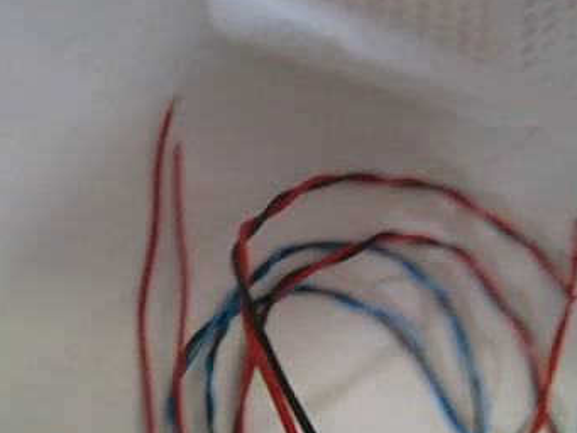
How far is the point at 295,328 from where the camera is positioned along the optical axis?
0.325m

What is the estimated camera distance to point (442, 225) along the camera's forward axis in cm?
37.6

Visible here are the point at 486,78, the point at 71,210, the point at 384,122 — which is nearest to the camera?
the point at 486,78

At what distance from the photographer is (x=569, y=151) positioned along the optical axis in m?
0.434

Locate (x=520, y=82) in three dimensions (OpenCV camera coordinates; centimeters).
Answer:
(9.6, -5.6, 27.2)

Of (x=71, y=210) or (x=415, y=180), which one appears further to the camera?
(x=415, y=180)

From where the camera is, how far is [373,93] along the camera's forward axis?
36.8 centimetres

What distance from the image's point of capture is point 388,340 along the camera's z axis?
34.8cm

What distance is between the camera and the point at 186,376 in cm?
29.7

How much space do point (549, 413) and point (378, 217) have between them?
0.165 m

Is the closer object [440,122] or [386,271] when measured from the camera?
[386,271]

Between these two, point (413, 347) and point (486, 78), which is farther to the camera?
point (413, 347)

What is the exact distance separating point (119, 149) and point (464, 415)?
23.1 cm

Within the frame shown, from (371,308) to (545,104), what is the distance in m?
0.133

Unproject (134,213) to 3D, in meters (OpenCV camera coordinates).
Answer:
(-0.068, -0.001, 0.299)

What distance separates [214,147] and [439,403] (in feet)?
0.597

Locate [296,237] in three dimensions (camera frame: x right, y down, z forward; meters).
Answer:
(0.005, 0.011, 0.333)

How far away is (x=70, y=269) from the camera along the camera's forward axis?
28.3cm

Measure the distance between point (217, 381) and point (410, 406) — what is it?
0.360 feet

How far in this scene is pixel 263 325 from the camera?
0.312 meters

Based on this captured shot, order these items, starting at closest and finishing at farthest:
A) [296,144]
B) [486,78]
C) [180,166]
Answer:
[486,78]
[180,166]
[296,144]

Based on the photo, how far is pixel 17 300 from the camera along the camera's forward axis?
0.273 metres

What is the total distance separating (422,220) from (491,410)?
4.57 inches
